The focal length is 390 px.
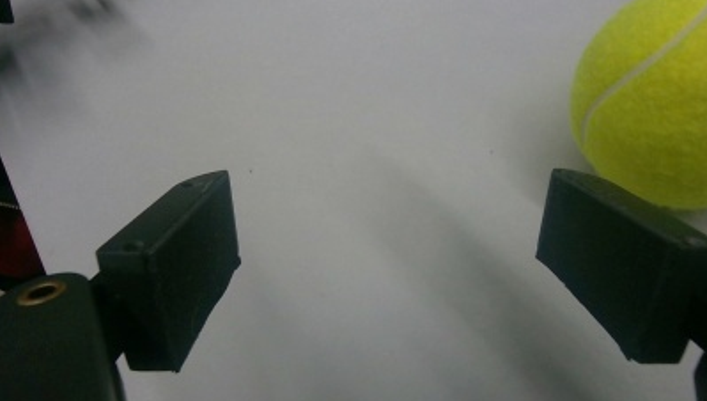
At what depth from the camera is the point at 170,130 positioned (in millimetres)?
224

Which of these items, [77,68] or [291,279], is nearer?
[291,279]

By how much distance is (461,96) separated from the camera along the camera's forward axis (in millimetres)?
173

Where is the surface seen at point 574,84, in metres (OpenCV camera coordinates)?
(0.068, -0.036, 0.116)

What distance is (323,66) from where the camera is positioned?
8.15 inches

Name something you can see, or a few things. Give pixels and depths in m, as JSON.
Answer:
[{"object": "ball", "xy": [660, 100], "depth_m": 0.091}]

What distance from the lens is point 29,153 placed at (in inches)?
10.24

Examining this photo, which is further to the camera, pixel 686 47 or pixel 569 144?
pixel 569 144

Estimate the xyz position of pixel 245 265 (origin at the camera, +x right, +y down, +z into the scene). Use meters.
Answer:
(-0.047, 0.028, 0.170)

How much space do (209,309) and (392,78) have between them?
143 mm

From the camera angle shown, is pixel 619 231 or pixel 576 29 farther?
pixel 576 29

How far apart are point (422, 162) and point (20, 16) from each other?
0.412 m

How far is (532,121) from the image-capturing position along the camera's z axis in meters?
0.157

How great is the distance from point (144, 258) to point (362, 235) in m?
0.102

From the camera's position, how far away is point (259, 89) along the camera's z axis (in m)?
0.215

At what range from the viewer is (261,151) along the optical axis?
0.641ft

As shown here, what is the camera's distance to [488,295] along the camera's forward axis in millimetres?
134

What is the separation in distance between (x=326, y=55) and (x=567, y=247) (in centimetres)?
16.5
